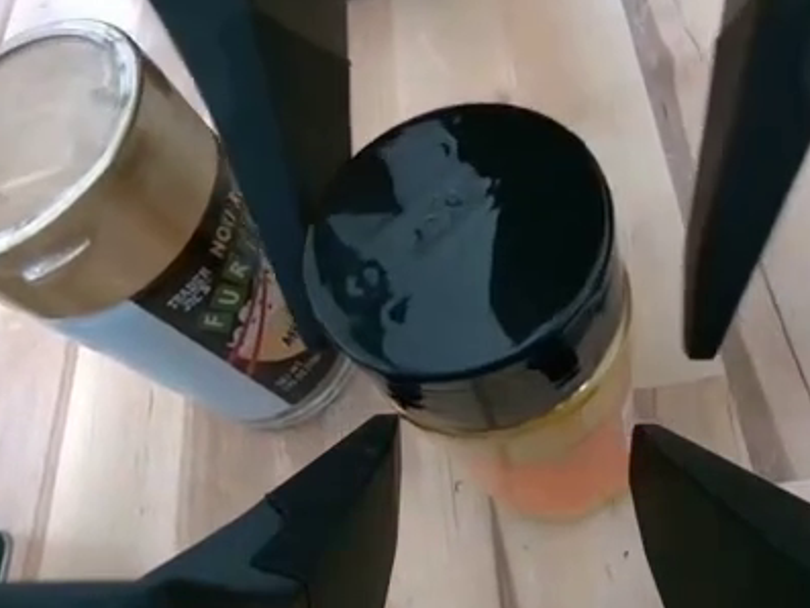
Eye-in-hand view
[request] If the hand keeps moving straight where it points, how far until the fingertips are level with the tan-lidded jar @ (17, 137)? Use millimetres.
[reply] around 42mm
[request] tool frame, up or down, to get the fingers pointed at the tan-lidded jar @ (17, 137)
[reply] up
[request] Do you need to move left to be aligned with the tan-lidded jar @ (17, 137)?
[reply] yes
